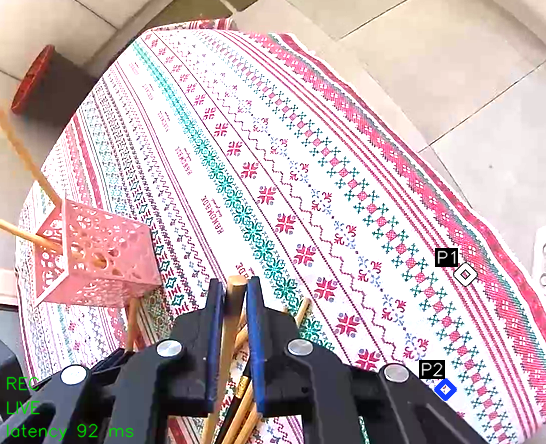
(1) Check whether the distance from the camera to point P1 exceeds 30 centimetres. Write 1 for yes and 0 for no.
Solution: 0
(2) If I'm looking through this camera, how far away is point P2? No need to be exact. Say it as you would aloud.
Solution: Fifteen centimetres.
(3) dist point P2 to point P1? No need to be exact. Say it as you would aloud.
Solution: Seven centimetres.
